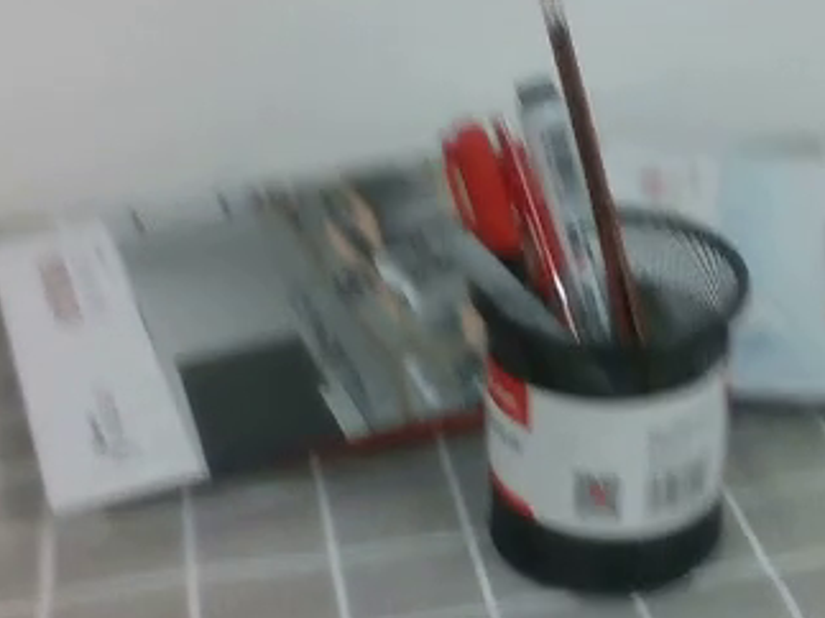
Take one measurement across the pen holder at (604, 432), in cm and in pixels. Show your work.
Physical size: about 7.8 cm
Opposite edges: (486, 403), (726, 403)
Size in pixels = 726 - 486 = 240 px
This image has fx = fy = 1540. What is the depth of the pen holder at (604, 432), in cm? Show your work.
Depth = focal length * physical size / size in pixels = 1540 * 7.8 / 240 = 50.0 cm
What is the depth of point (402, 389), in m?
0.59
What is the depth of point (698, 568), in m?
0.53
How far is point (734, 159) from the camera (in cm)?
74.9
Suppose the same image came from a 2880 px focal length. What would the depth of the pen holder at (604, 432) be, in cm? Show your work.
Depth = focal length * physical size / size in pixels = 2880 * 7.8 / 240 = 93.6 cm
